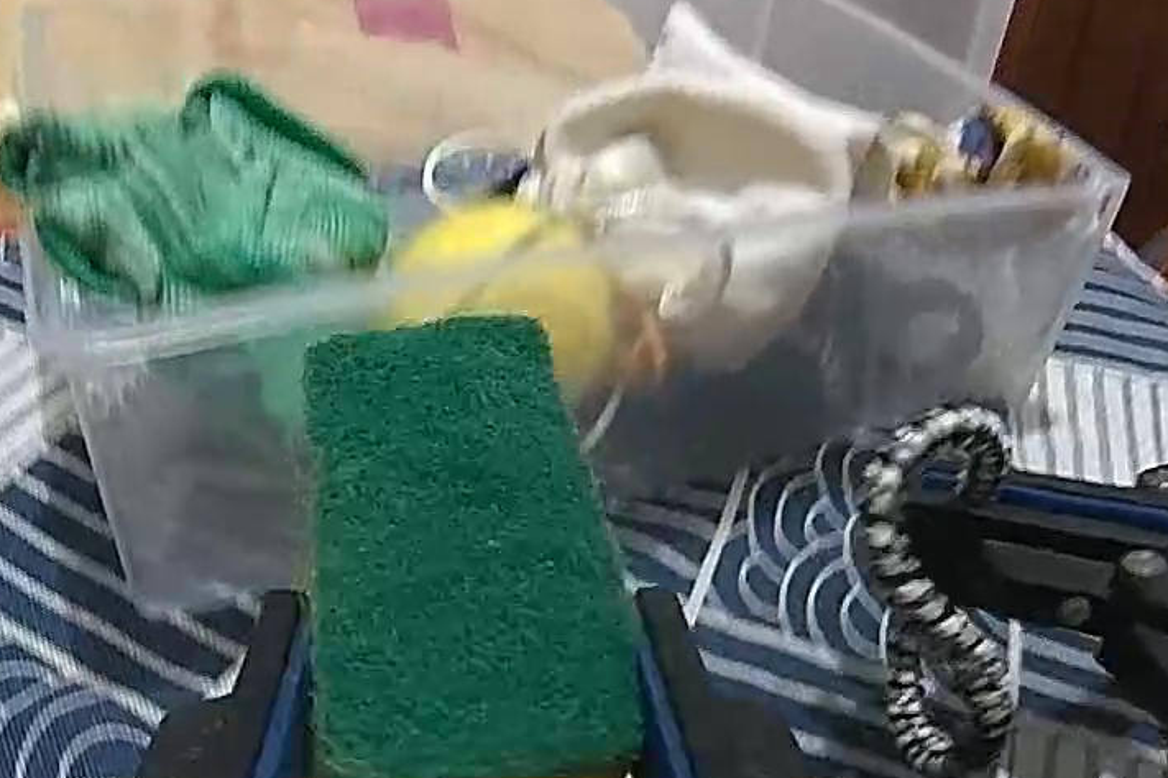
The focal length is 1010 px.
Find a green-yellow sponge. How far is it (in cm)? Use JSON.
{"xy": [470, 613], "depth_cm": 10.7}
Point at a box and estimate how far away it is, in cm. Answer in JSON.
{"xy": [935, 302], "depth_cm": 22.0}
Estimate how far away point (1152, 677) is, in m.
0.107
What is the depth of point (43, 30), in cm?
24.1
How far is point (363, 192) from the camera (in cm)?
21.3
